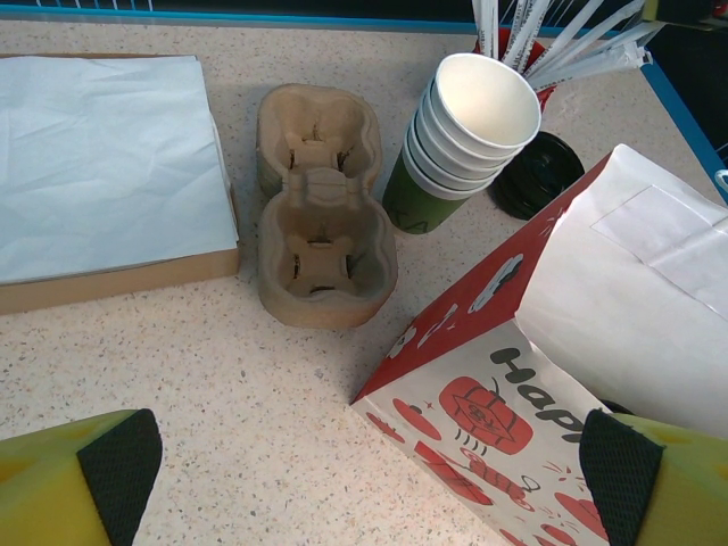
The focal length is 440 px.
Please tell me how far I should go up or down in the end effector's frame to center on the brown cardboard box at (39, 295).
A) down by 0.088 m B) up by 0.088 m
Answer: A
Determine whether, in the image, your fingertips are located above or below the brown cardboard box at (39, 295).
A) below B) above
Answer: A
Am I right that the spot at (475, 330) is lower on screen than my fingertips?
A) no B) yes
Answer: A
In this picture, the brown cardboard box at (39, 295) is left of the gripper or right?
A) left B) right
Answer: A
